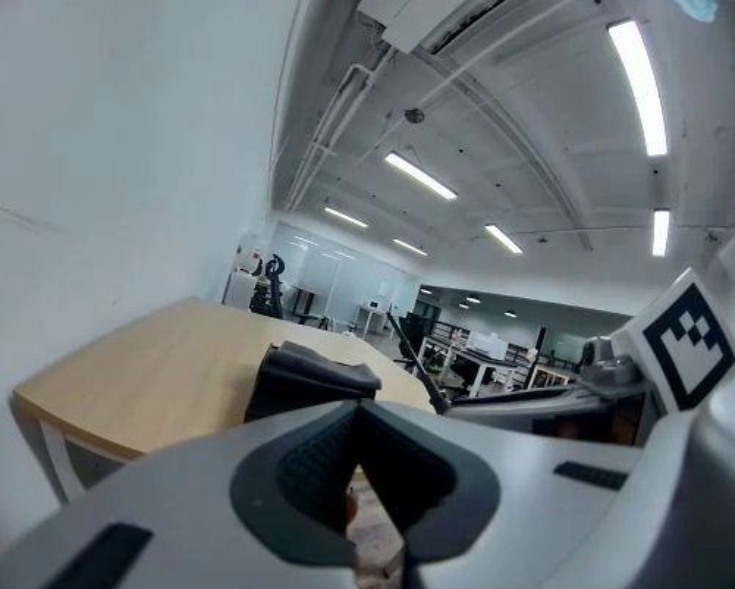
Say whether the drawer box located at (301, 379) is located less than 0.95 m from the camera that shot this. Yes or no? yes
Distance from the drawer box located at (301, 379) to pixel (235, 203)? Estimated: 1416 mm.
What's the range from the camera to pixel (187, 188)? Somewhere near 564 mm.
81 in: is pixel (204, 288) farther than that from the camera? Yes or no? no
